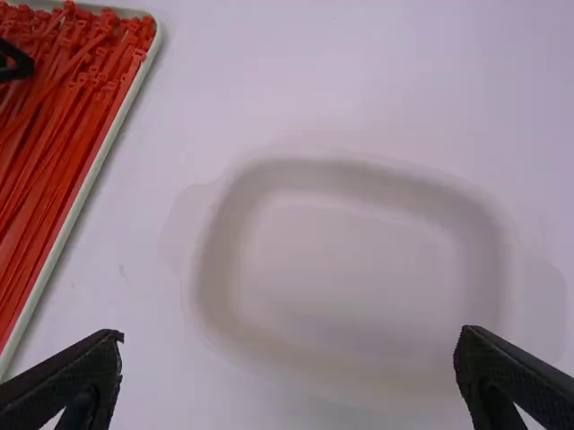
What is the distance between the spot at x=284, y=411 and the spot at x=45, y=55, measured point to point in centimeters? 37.3 cm
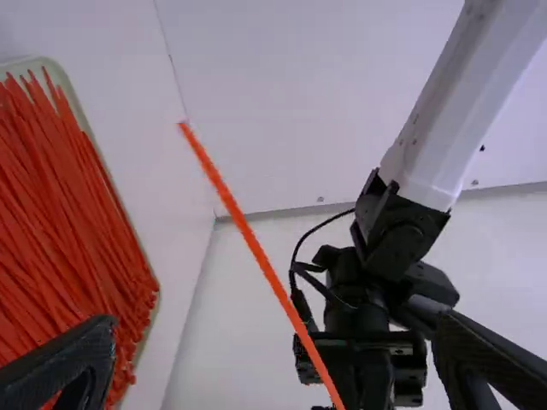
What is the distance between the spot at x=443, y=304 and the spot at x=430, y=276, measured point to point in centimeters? 3.2 cm
